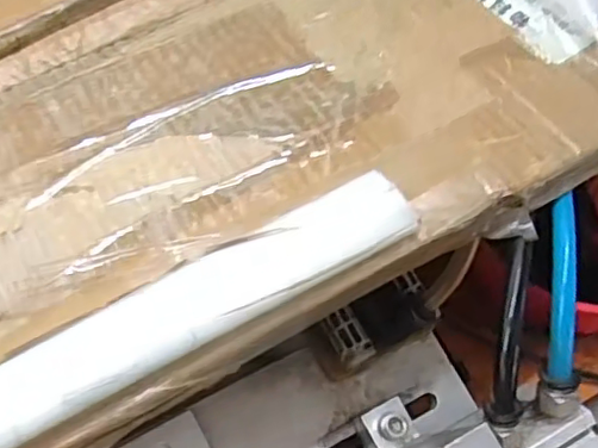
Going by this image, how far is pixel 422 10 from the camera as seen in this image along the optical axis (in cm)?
32.1

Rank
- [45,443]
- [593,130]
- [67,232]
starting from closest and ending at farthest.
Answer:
[45,443] < [67,232] < [593,130]

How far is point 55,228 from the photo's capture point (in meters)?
0.246

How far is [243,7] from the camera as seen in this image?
0.317m

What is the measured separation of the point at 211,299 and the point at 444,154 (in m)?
0.111

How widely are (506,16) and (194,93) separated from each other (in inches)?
5.54

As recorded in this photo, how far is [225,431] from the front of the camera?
0.941ft

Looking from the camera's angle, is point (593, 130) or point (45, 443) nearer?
point (45, 443)

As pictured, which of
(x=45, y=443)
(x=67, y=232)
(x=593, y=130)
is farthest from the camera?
(x=593, y=130)

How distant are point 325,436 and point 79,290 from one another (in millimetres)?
132

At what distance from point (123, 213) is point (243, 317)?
66mm

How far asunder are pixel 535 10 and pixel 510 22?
13 mm

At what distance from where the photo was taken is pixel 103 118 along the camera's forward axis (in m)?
0.275

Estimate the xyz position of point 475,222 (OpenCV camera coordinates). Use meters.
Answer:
(0.063, 0.001, 0.261)

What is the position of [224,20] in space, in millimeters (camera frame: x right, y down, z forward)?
(-34, -87, 312)

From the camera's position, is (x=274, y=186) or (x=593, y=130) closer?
(x=274, y=186)

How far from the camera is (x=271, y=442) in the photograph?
29.1cm

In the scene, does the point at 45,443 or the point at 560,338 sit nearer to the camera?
the point at 45,443

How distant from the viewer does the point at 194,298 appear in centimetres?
21.7

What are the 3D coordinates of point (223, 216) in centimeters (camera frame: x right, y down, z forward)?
(-2.8, -0.2, 25.0)

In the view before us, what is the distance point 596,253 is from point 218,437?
24.7 cm

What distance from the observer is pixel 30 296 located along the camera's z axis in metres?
0.229

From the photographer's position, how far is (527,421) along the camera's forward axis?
0.268 m
